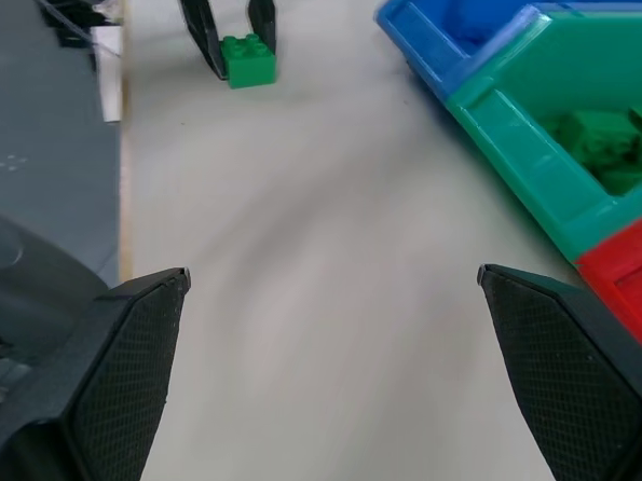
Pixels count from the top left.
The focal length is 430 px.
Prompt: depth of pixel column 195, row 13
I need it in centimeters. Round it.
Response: approximately 28 cm

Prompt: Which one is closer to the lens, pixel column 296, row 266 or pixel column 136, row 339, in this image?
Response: pixel column 136, row 339

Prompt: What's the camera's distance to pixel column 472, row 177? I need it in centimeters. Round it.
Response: approximately 25 cm

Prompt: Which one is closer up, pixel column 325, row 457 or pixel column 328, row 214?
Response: pixel column 325, row 457

